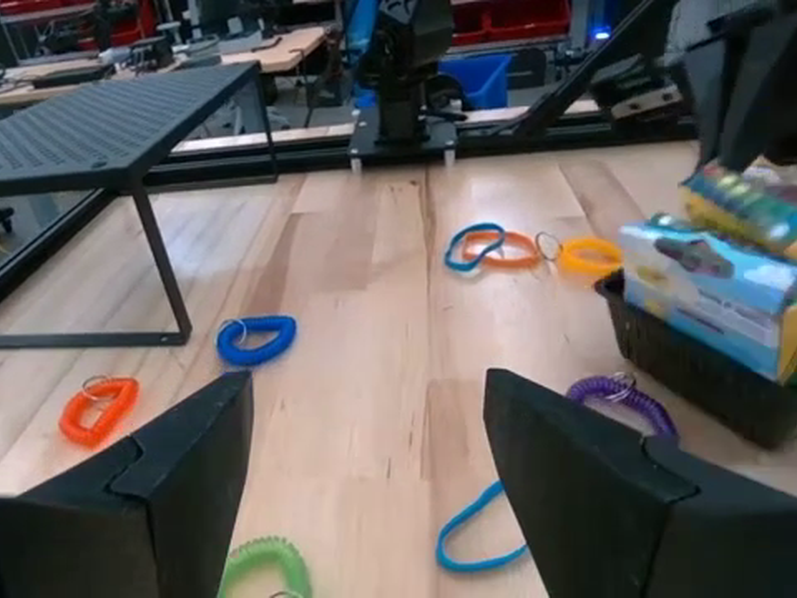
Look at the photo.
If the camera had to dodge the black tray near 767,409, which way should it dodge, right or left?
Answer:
left
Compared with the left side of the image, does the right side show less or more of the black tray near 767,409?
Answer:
more
